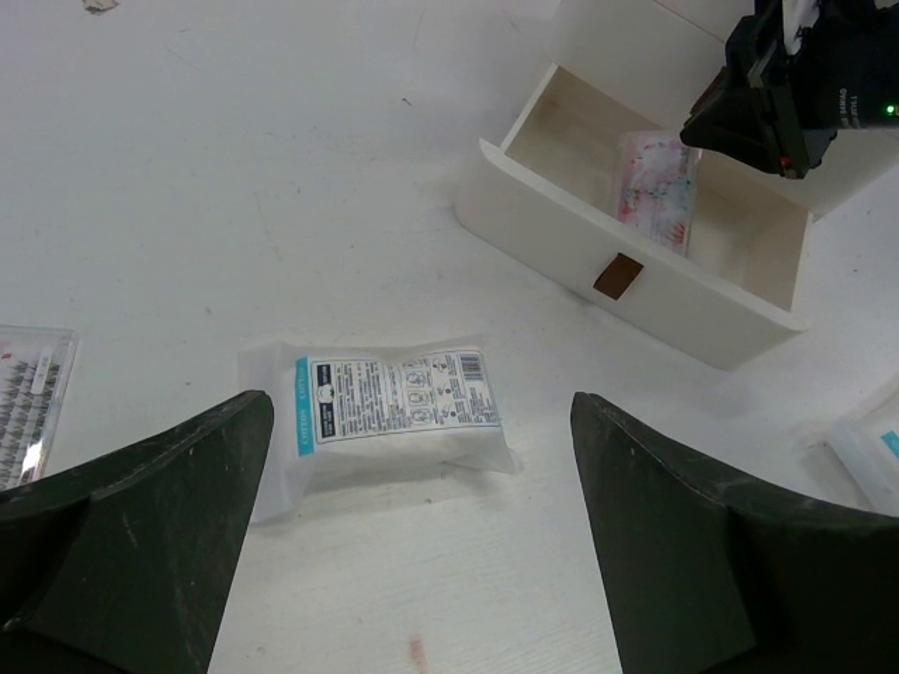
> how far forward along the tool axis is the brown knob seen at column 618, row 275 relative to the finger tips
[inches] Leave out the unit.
8.1
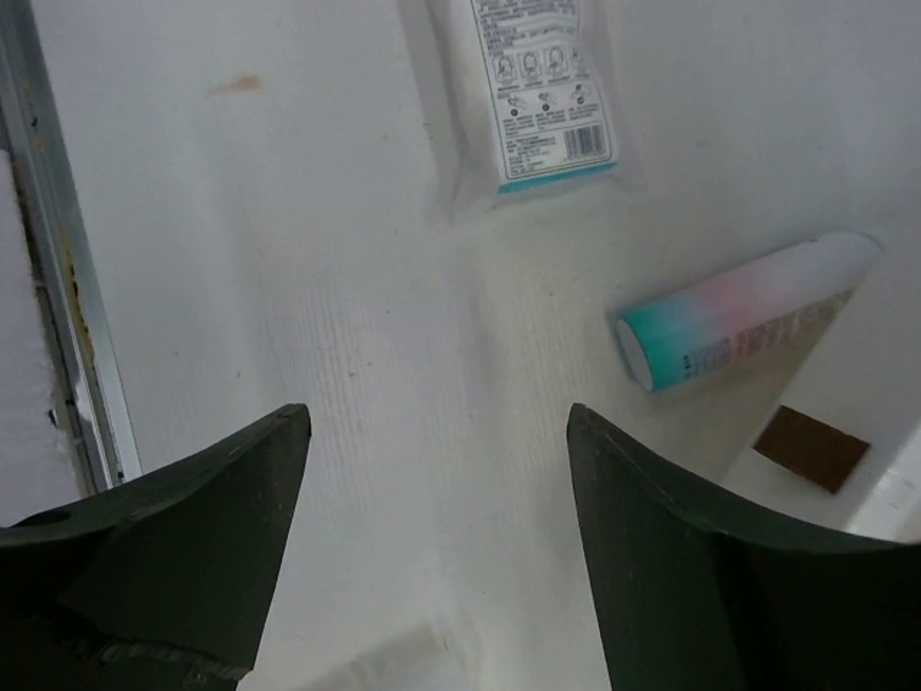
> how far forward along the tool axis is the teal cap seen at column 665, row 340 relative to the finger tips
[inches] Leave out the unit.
3.6
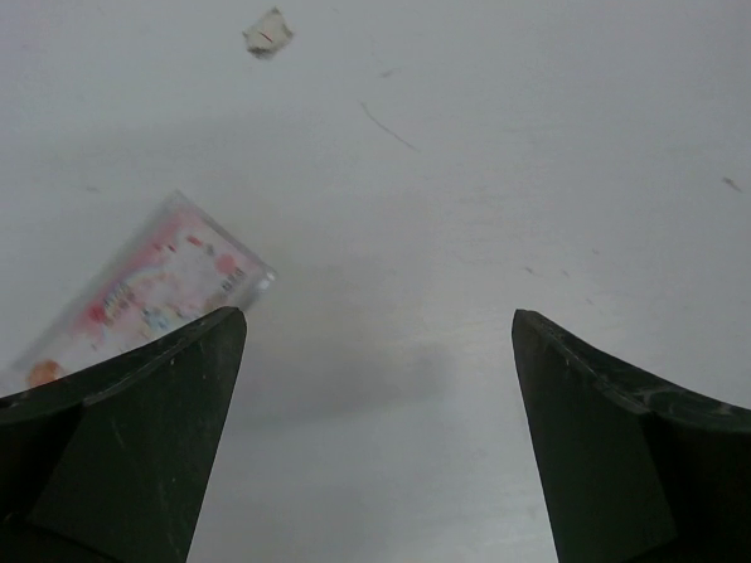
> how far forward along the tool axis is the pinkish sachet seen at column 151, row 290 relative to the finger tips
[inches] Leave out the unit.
2.3
